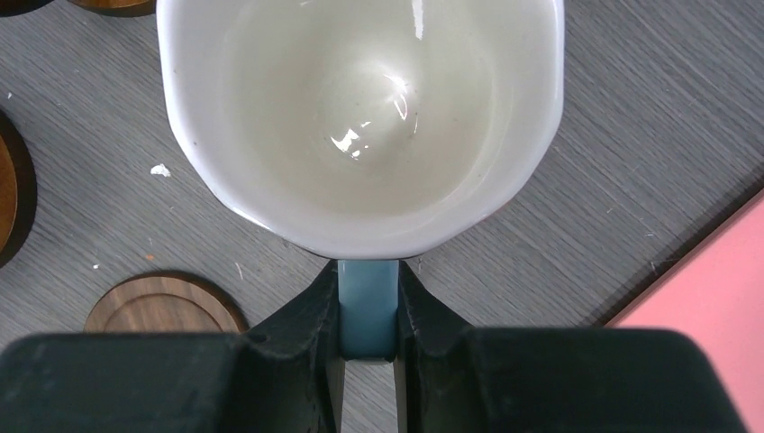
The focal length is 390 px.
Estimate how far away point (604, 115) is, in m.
0.196
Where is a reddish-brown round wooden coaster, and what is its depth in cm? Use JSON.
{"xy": [166, 302], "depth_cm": 20.2}
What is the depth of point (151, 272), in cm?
20.6
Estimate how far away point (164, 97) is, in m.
0.196
